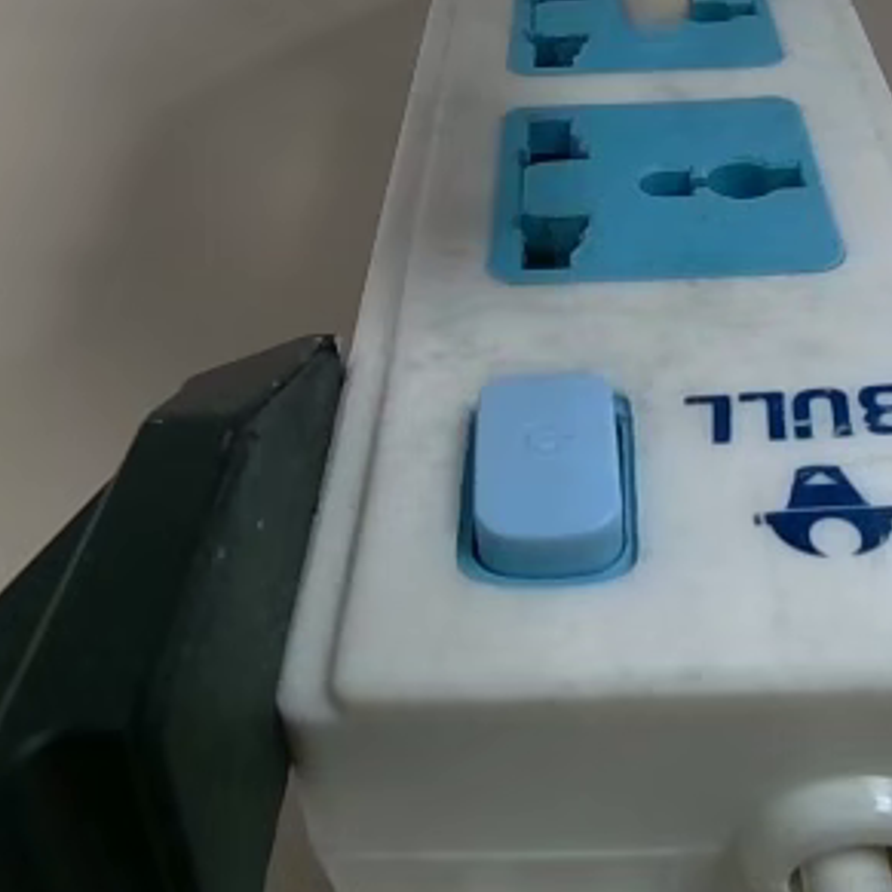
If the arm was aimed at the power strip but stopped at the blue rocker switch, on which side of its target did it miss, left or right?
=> left
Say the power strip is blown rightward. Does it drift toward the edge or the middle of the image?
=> the edge
